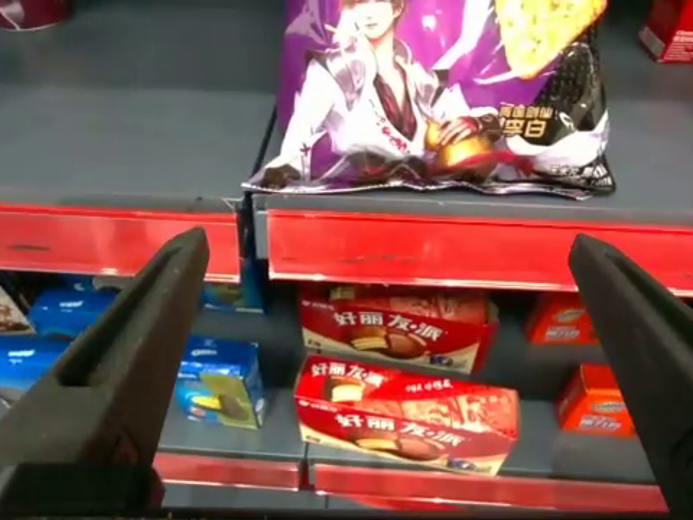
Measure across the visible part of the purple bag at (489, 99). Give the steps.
Physical size ≈ 15.6 cm
Edge pixels: (277, 99), (604, 99)
Size in pixels = 604 − 277 = 327 px
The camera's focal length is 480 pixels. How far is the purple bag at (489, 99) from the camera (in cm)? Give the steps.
Depth = focal length × physical size ÷ size in pixels = 480 × 15.6 ÷ 327 = 22.9 cm
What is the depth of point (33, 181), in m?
0.26
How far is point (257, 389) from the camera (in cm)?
51.7
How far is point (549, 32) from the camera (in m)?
0.21
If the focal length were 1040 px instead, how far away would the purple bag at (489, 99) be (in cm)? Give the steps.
Depth = focal length × physical size ÷ size in pixels = 1040 × 15.6 ÷ 327 = 49.6 cm
